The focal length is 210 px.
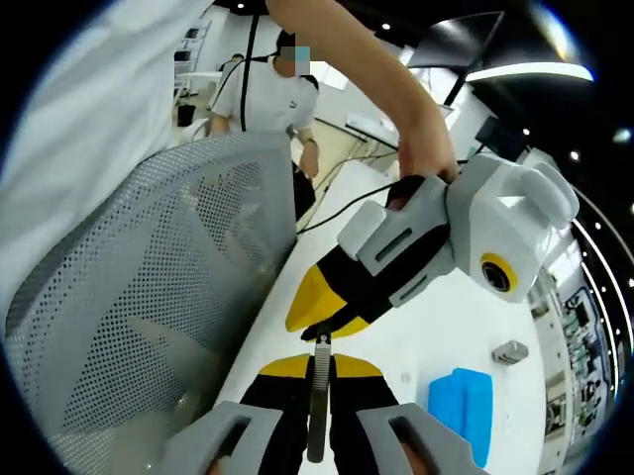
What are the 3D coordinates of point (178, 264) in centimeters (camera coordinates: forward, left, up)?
(15.0, 12.0, -0.9)

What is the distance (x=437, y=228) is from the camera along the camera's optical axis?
0.12m

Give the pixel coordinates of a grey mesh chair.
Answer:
[149, 298]

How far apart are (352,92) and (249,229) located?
4468 mm

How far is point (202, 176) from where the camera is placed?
0.503 ft

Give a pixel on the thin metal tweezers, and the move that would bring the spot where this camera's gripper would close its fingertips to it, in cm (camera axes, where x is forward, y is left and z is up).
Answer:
(317, 406), offset (-4.4, 0.5, -1.2)

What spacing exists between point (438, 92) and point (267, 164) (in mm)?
4567

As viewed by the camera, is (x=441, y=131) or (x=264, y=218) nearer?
(x=441, y=131)

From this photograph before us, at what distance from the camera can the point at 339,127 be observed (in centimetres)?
384.9

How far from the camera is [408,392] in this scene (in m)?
0.21

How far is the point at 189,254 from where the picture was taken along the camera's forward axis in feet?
0.53

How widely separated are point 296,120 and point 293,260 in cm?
80.9

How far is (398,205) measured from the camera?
10.7 centimetres

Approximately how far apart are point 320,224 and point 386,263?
0.25 metres

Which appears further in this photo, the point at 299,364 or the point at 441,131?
the point at 441,131

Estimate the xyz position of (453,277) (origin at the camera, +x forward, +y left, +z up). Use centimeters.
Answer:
(43.0, -32.2, -5.8)

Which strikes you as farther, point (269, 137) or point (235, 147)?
point (269, 137)

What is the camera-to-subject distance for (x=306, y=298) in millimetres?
119

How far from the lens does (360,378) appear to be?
77 mm
